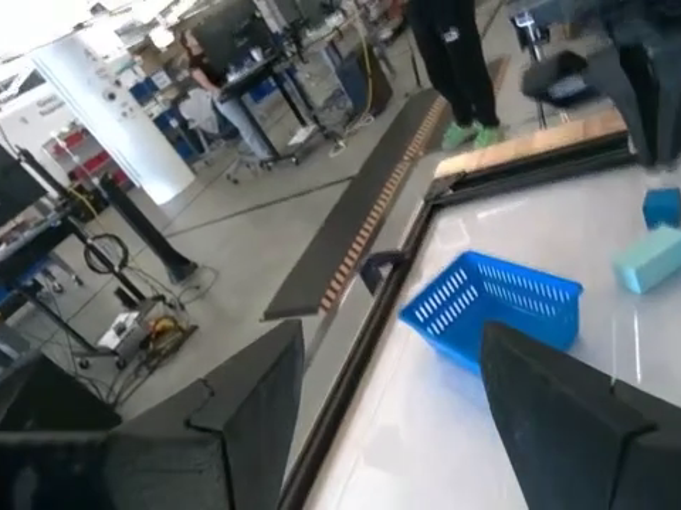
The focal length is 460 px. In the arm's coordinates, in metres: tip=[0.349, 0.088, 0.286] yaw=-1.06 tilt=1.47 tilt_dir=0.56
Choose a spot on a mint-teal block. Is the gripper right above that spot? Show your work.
Mint-teal block: at (654, 257)
Going straight down, the gripper lands: below the picture
Error right in the picture ≈ 0.181 m
Error up in the picture ≈ 0.284 m
Picture right, in the arm's axes = (cos(yaw), sin(yaw)) = (cos(-1.06), sin(-1.06)) = (0.489, -0.872)
Picture up, in the arm's axes = (-sin(yaw), cos(yaw)) = (0.872, 0.489)
Move = error right × picture right + error up × picture up = 0.181 × (0.489, -0.872) + 0.284 × (0.872, 0.489) = (0.336, -0.019) m
Goal = tip + move = (0.349, 0.088) + (0.336, -0.019) = (0.685, 0.069) m
Distance to move = √(0.336² + (-0.019)²) = 0.337 m
Lined up (within 0.02 m)? 0.337 ≥ 0.02, so no
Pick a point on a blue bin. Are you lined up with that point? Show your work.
Blue bin: at (487, 289)
Going straight down, the gripper lands: below the picture
Error right in the picture ≈ 0.035 m
Error up in the picture ≈ 0.357 m
Picture right, in the arm's axes = (cos(yaw), sin(yaw)) = (cos(-1.06), sin(-1.06)) = (0.489, -0.872)
Picture up, in the arm's axes = (-sin(yaw), cos(yaw)) = (0.872, 0.489)
Move = error right × picture right + error up × picture up = 0.035 × (0.489, -0.872) + 0.357 × (0.872, 0.489) = (0.328, 0.144) m
Goal = tip + move = (0.349, 0.088) + (0.328, 0.144) = (0.677, 0.232) m
Distance to move = √(0.328² + 0.144²) = 0.358 m
Lined up (within 0.02 m)? 0.358 ≥ 0.02, so no
